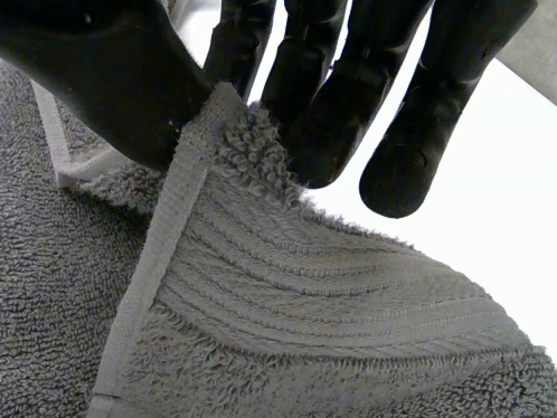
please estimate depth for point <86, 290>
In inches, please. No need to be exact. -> Close to 6 inches.
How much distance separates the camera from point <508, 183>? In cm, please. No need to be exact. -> Around 40 centimeters.
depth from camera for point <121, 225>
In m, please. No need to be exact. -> Around 0.17 meters.
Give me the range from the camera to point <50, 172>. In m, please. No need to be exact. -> The camera is 0.17 meters from point <50, 172>.
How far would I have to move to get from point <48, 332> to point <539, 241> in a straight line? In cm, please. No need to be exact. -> Just about 37 centimeters.
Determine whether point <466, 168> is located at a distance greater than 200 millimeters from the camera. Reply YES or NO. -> YES
